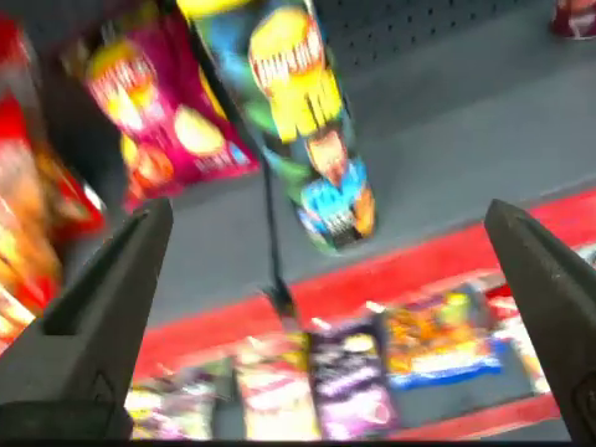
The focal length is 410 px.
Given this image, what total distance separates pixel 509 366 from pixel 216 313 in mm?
488

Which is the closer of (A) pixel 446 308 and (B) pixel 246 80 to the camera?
(B) pixel 246 80

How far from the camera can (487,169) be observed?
314mm

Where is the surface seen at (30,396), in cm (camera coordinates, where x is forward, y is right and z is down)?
(6.4, -4.2, 2.7)

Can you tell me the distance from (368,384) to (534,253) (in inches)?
23.41

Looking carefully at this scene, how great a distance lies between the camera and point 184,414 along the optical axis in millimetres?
699

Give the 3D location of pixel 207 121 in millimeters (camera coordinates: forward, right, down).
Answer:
(437, -96, -110)

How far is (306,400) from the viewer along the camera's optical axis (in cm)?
64.7

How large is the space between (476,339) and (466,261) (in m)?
0.377

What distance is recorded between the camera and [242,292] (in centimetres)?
32.7

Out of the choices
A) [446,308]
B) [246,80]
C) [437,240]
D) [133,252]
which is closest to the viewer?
[133,252]

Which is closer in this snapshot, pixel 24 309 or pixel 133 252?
pixel 133 252

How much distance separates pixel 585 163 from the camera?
0.285 m

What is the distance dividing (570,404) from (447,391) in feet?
1.901

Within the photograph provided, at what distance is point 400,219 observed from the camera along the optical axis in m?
0.314

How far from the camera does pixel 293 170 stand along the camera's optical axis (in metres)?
0.262

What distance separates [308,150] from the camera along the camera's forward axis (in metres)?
0.248

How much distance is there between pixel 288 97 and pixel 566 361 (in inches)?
7.08

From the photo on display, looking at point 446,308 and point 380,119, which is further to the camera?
point 446,308

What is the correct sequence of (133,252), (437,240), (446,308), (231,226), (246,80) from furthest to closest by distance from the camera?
1. (446,308)
2. (231,226)
3. (437,240)
4. (246,80)
5. (133,252)

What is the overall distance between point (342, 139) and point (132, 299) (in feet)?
0.603

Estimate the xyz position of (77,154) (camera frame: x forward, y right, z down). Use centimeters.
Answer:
(56.2, -30.3, -9.5)

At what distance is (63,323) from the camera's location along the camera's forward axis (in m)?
0.081
